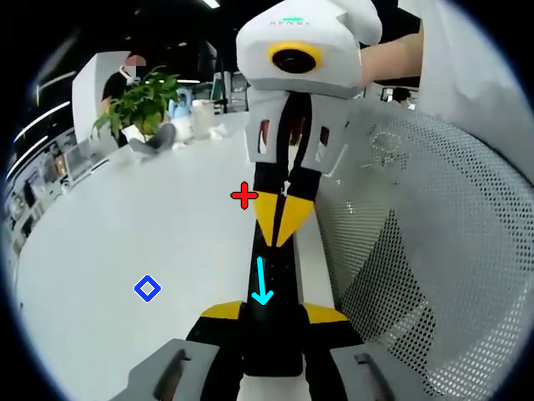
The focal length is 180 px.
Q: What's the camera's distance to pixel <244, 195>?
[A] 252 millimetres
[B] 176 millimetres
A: A
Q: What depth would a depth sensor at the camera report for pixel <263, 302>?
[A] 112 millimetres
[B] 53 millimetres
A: A
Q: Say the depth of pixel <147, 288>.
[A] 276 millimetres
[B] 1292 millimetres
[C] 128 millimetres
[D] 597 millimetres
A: C
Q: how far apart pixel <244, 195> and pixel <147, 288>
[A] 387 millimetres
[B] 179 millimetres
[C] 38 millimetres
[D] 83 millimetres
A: B
